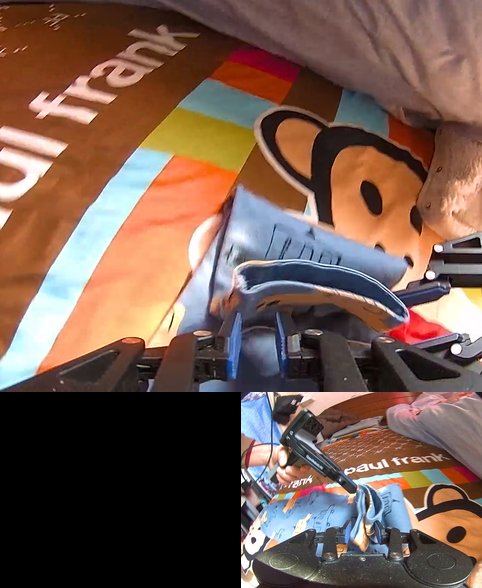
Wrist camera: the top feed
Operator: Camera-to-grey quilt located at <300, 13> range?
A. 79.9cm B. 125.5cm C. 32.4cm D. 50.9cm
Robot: C
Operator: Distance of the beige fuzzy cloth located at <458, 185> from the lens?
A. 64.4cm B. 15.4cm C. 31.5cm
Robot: C
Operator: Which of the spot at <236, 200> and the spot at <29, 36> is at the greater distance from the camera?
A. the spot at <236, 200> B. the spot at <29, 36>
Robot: B
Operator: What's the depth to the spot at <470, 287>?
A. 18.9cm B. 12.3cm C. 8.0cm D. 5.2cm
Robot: A
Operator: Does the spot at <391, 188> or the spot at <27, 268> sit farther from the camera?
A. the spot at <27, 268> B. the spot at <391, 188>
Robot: B
